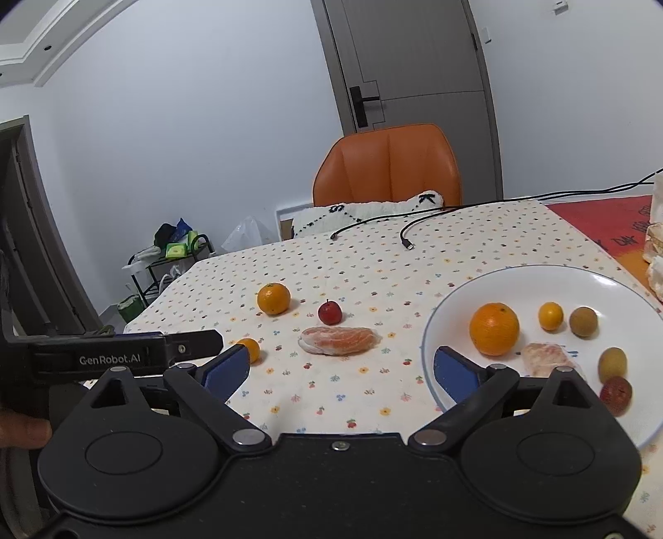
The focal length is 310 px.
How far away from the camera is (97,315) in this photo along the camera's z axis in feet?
7.165

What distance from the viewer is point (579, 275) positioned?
22.6cm

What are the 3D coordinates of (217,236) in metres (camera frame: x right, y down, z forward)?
(-0.819, -0.244, 1.924)

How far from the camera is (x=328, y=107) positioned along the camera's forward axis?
5.055ft

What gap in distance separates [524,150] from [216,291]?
4.914 feet

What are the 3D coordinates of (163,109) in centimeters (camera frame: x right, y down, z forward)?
(-113.4, -105.1, 153.2)

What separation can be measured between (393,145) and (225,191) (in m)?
1.242

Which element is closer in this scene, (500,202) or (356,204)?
(500,202)

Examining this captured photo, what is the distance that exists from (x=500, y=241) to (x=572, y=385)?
0.376 meters

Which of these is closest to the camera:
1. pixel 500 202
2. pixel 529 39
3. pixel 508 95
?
pixel 500 202

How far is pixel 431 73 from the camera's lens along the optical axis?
1399 millimetres

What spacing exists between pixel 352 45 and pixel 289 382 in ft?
5.679

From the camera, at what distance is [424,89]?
1448mm

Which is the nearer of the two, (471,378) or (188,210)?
(471,378)

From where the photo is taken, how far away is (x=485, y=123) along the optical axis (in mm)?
1499

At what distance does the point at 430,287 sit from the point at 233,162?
1.698 metres

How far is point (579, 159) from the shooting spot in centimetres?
82.9

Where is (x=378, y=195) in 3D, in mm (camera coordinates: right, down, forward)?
(119, -251, 971)

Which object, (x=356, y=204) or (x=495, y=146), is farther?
(x=495, y=146)

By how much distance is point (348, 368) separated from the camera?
26.0cm

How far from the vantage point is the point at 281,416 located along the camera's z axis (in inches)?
8.86

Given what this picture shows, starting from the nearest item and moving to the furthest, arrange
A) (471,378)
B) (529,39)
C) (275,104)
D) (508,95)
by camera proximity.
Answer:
(471,378) → (529,39) → (508,95) → (275,104)

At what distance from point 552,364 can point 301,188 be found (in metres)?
1.728
